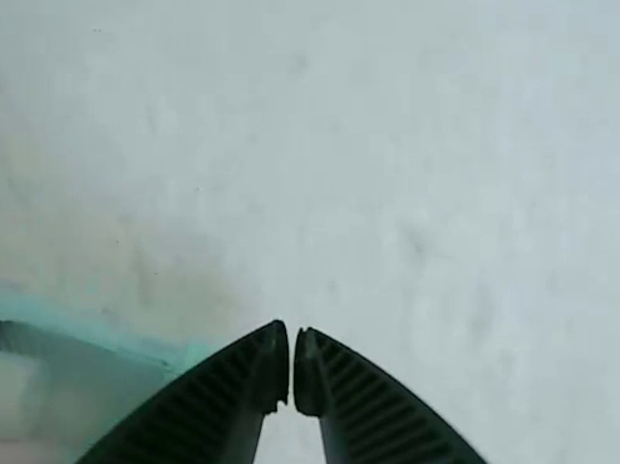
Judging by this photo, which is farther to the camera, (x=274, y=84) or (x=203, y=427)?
(x=274, y=84)

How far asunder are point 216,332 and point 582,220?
129 mm

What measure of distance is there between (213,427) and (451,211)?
0.389 ft

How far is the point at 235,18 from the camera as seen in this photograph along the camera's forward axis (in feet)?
0.64

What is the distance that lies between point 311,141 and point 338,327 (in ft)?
0.20

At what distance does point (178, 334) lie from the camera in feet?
0.55

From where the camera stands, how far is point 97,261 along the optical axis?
169 mm

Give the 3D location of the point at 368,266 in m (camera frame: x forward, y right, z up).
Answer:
(0.180, 0.019, -0.011)

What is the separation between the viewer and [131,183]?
0.18m

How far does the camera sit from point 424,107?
0.20 m

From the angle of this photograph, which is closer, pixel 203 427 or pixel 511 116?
pixel 203 427

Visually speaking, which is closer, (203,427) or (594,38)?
(203,427)

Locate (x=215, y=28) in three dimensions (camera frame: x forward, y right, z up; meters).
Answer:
(0.192, -0.031, 0.067)

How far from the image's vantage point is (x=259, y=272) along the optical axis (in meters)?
0.17

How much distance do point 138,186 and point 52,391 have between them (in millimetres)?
64

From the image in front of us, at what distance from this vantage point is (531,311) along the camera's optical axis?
0.18 metres

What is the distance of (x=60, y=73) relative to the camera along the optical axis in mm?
181

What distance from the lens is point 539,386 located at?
0.18m

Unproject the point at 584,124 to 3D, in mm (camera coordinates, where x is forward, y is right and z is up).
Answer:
(203, 98, 38)

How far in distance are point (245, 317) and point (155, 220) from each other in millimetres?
41
